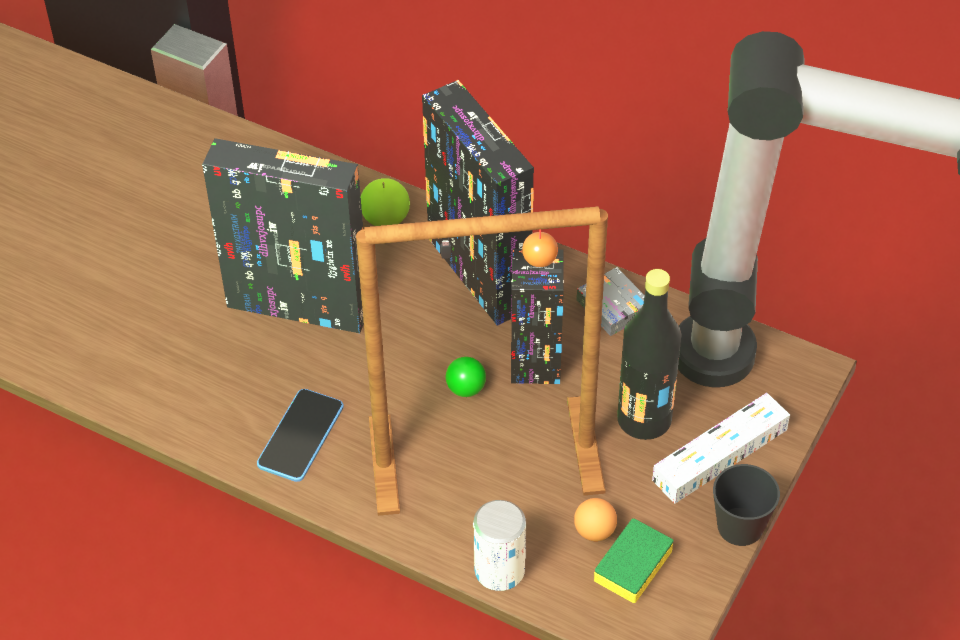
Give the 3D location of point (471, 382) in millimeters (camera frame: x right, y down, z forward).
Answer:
(-12, 86, 2703)

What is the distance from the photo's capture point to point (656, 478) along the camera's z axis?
263.6cm

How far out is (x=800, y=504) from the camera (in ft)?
12.112

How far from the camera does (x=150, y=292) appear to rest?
2868mm

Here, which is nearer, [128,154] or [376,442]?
[376,442]

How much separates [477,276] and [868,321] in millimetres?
1408

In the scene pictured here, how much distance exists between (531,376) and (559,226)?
474 mm

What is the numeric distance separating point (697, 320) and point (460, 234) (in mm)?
485

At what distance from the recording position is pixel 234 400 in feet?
8.998

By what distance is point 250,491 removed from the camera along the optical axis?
2.646 meters

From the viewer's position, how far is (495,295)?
9.099 feet

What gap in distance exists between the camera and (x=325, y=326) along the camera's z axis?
282.3 cm

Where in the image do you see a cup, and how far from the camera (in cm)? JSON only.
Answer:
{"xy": [744, 503], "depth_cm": 261.0}

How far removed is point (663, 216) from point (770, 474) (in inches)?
65.09

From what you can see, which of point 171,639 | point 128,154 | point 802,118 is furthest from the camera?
point 171,639

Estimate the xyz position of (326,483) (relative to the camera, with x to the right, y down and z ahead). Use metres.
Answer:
(-0.208, 0.222, 2.653)

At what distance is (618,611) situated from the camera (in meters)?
2.524

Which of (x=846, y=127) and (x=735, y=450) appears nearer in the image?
(x=846, y=127)

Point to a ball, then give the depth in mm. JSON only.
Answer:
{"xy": [595, 519], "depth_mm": 2550}
